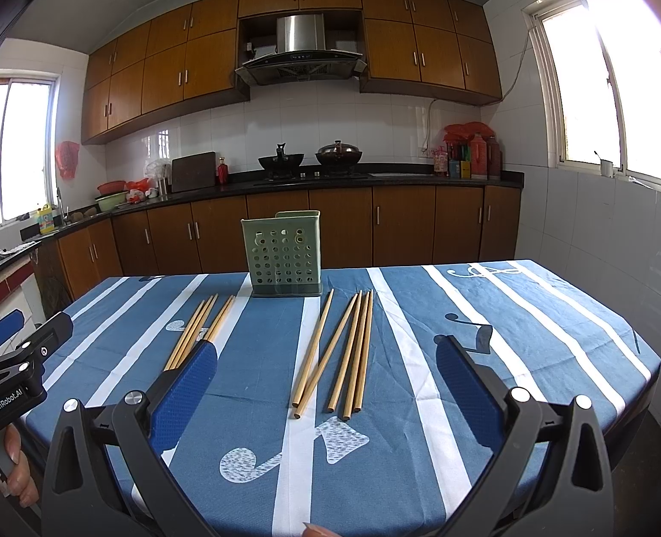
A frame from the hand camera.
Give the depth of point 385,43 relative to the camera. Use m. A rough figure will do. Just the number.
1.3
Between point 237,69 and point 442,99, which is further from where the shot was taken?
point 442,99
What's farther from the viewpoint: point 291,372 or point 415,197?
point 415,197
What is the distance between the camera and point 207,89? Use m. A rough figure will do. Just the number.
1.4
